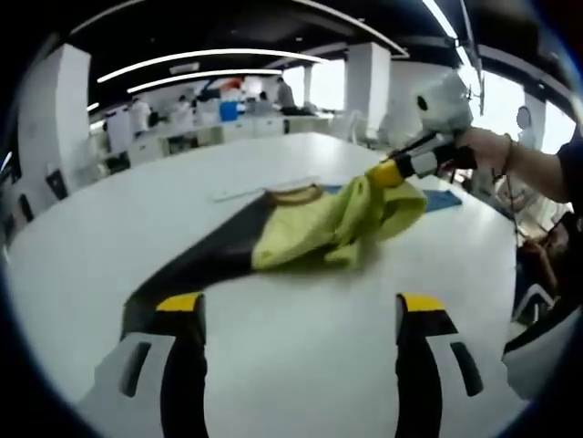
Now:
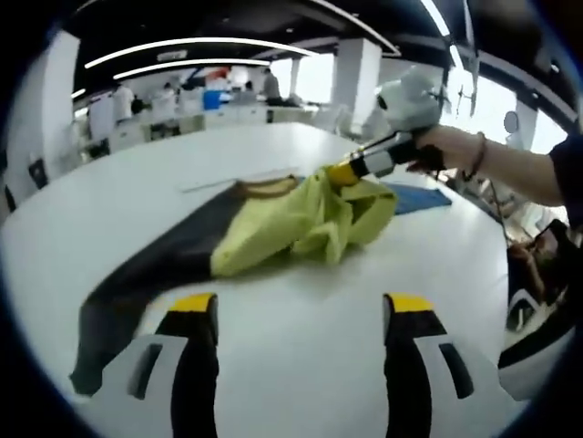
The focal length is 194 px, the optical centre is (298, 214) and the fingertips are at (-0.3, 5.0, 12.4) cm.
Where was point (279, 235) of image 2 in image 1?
[310, 235]
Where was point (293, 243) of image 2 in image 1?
[322, 242]
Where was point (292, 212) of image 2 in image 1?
[329, 214]
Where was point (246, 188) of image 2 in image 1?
[275, 197]
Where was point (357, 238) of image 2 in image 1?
[380, 239]
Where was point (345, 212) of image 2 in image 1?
[376, 214]
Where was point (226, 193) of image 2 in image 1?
[257, 202]
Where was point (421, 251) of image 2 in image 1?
[434, 249]
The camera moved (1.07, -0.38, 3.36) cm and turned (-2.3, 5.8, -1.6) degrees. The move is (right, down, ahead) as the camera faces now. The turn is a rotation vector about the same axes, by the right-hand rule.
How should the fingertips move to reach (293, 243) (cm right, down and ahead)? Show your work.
Match in image 1: (322, 242)
Lens distortion: small
Without the rotation = (322, 242) rotated by (2.3, -5.8, 1.6) degrees = (301, 234)
Disparity in y = 234 − 243 = -9 px, too small to triangulate
Estimated depth ≈ 21.2 cm
Right of the camera = (x − centre x) × depth ÷ focal length = (293 − 298) × 21.2 ÷ 194 = -0.5 cm
Down from the camera = (y − centre y) × depth ÷ focal length = (243 − 214) × 21.2 ÷ 194 = 3.2 cm
Offset = (right, down, depth) − fingertips = (-0.5, 3.2, 21.2) − (-0.3, 5.0, 12.4) = (-0.2, -1.8, 8.8) cm
Is that point where the fingertips would close? no
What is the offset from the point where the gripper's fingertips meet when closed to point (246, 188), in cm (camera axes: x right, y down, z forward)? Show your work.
Match in image 1: (275, 197)
Lens distortion: small
Without the rotation = (275, 197) rotated by (2.3, -5.8, 1.6) degrees = (255, 188)
Disparity in x = 255 − 246 = 9 px, too small to triangulate
Estimated depth ≈ 33.4 cm
Right of the camera ≈ -9.3 cm
Down from the camera ≈ -4.6 cm
Offset = (right, down, depth) − fingertips = (-9.3, -4.6, 33.4) − (-0.3, 5.0, 12.4) = (-9.0, -9.6, 21.0) cm
Is that point where the fingertips would close? no
